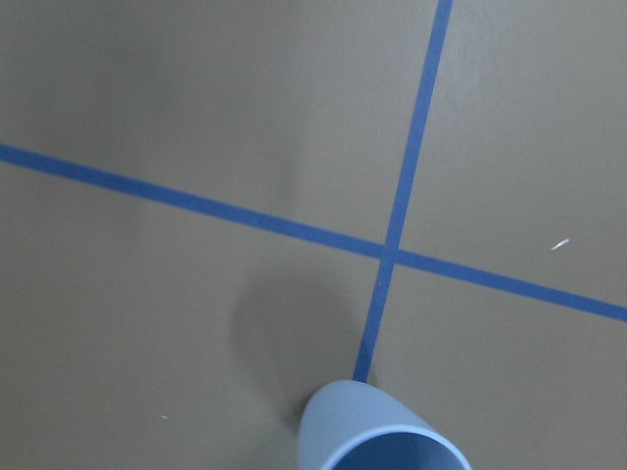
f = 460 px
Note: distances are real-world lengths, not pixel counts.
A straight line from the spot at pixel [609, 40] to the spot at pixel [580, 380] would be 9.5 inches long.
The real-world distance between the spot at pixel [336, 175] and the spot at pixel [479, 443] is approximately 8.1 inches.
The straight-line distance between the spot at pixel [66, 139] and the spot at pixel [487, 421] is 12.8 inches.
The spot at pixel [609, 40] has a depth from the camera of 12.6 inches.
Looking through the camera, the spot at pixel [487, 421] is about 12.2 inches away.
